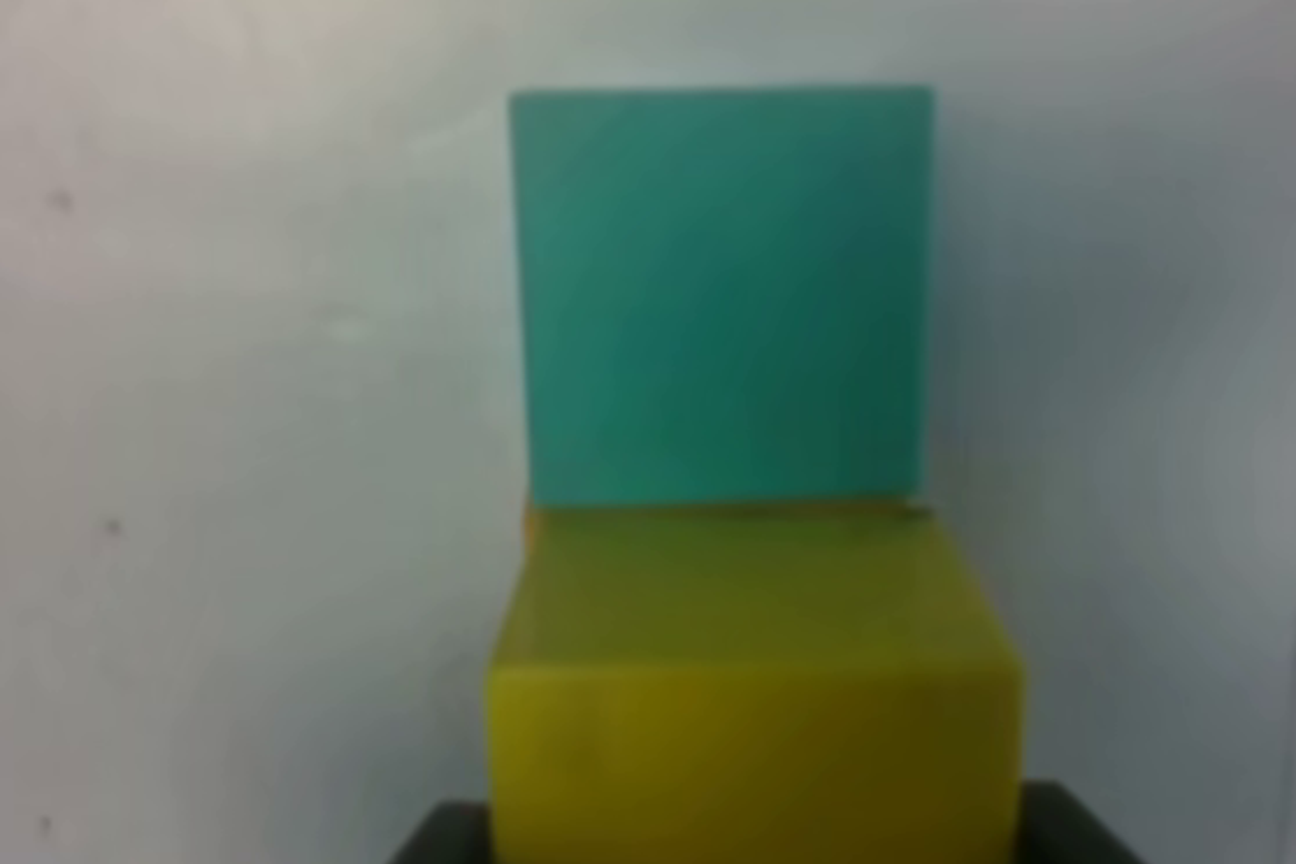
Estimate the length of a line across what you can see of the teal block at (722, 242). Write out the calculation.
Real size ≈ 4.4 cm
Endpoints: (720, 90), (727, 499)
Apparent size = √((727 - 720)² + (499 - 90)²) = 409 px
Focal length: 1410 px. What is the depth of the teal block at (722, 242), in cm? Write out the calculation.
Depth = focal length × real size / apparent size = 1410 × 4.4 / 409 = 15.2 cm
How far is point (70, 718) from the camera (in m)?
0.184
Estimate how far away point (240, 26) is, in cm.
16.4
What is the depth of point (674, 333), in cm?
15.6
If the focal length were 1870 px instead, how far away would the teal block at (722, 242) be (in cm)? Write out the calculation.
Depth = focal length × real size / apparent size = 1870 × 4.4 / 409 = 20.1 cm
